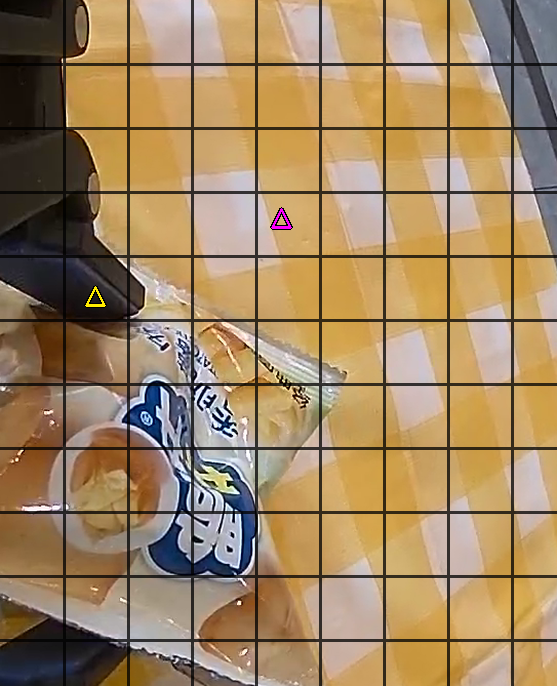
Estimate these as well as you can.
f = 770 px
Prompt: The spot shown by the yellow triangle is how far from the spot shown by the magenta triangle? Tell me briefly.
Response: Close to 11.4 cm.

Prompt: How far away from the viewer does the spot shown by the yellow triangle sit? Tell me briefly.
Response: It's 12.7 cm away.

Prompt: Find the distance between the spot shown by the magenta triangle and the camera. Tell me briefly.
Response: Maybe 23.2 cm.

